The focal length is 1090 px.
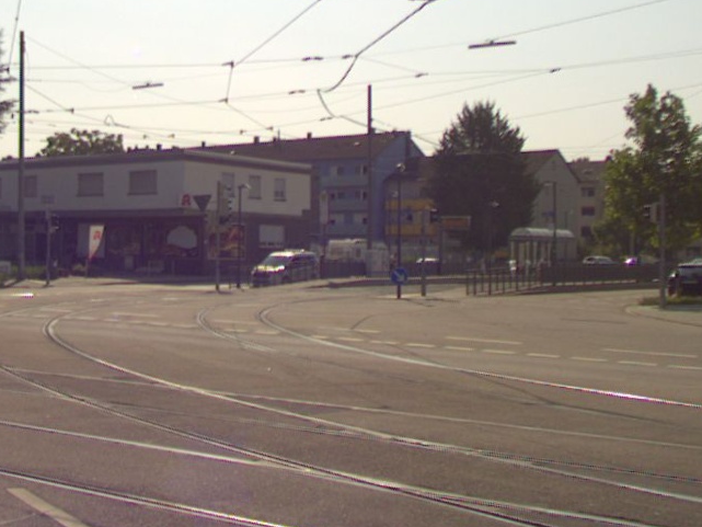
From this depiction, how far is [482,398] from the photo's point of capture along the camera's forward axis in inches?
482

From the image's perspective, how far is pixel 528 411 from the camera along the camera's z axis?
38.1 ft

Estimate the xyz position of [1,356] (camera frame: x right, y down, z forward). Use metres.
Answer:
(-5.04, 1.34, 15.30)

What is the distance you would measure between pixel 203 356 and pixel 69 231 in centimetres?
5399

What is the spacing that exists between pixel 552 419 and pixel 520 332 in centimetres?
1370

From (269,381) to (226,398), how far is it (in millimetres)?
1620

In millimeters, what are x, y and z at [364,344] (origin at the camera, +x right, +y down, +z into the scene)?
(157, 1393, 19944)

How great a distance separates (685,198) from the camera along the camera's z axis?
40656mm

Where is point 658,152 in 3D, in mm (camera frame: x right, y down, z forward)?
(10207, -3730, 40577)

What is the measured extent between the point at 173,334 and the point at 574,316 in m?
15.8

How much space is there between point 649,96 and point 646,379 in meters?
28.3

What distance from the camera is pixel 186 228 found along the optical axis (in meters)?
63.3

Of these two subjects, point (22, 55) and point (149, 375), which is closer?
point (149, 375)

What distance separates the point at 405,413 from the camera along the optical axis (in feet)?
35.9

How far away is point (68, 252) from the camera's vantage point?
6686cm

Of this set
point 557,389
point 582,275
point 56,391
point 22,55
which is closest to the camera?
point 56,391

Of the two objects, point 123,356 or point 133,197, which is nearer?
point 123,356

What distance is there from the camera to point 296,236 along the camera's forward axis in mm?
72149

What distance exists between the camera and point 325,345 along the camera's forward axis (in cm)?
1940

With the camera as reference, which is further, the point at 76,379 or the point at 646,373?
the point at 646,373

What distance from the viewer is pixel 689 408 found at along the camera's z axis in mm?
12187

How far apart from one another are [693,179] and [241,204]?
102ft

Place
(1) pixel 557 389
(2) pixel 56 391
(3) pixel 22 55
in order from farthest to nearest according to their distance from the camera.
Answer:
(3) pixel 22 55
(1) pixel 557 389
(2) pixel 56 391
